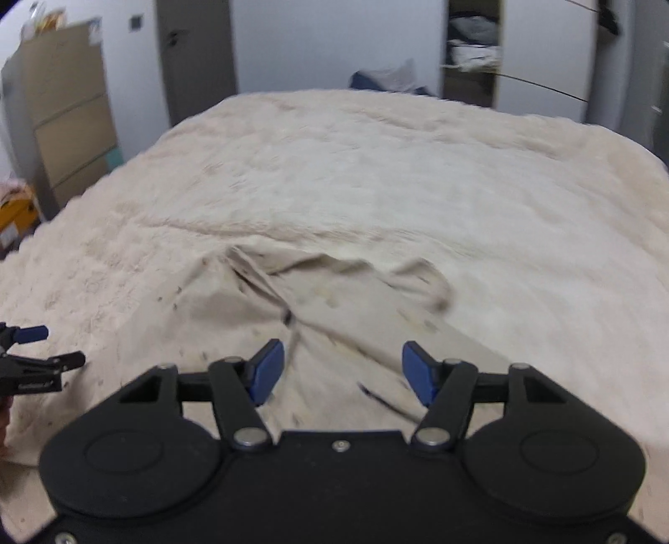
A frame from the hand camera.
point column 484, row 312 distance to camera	0.339 meters
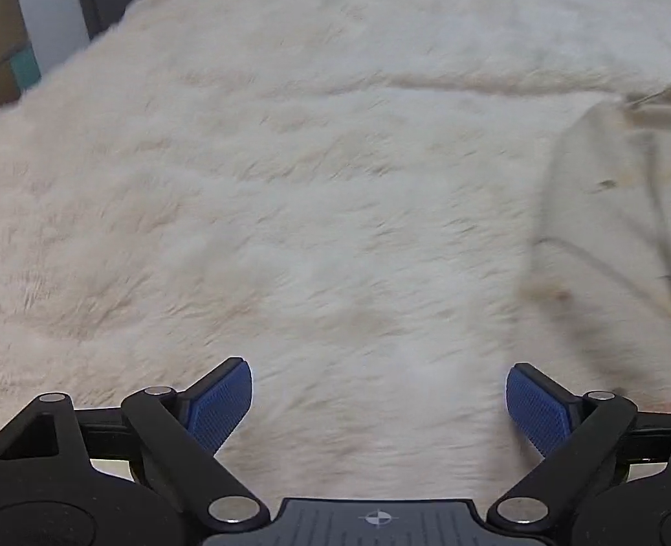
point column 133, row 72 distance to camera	0.410 meters
